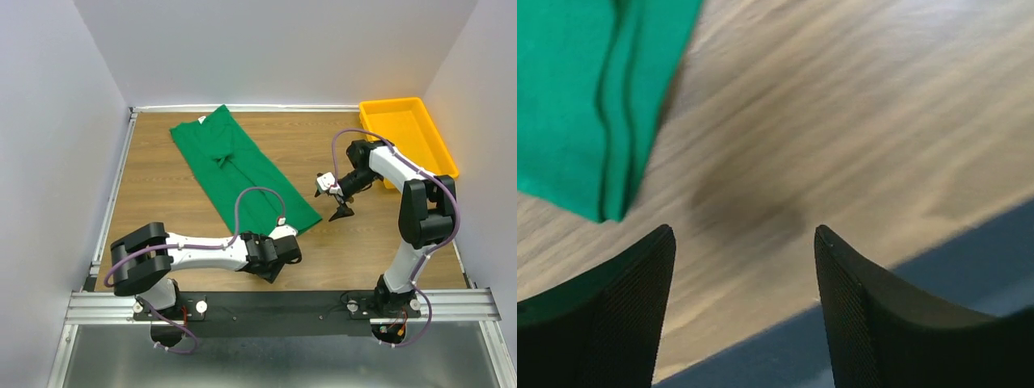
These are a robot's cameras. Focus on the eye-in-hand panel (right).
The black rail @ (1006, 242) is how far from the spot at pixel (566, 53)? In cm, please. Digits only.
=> 18.1
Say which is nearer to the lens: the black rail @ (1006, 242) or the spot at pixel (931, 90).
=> spot at pixel (931, 90)
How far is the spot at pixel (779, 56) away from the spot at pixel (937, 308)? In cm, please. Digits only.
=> 9.1
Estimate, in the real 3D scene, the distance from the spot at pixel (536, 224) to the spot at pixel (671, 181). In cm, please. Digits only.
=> 6.2
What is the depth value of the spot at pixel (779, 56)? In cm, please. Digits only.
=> 13.3
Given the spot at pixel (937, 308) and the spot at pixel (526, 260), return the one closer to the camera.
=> spot at pixel (937, 308)
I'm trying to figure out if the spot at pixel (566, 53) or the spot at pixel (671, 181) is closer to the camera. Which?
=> spot at pixel (566, 53)
